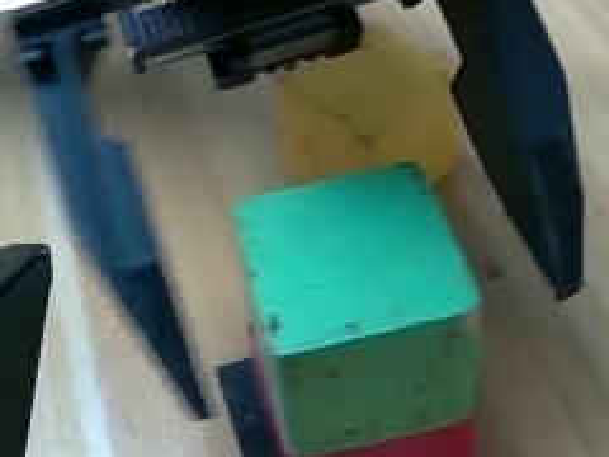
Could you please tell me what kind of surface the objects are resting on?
A light wooden surface.

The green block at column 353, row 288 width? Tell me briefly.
It's about 4.2 cm across.

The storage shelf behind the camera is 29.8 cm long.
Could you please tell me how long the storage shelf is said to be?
The storage shelf is said to be 29.8 cm long.

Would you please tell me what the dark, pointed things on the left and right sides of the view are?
They appear to be the fingers of a gripper.

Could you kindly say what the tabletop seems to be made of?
It seems to be made of pale wood.

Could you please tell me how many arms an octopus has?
An octopus has eight arms.

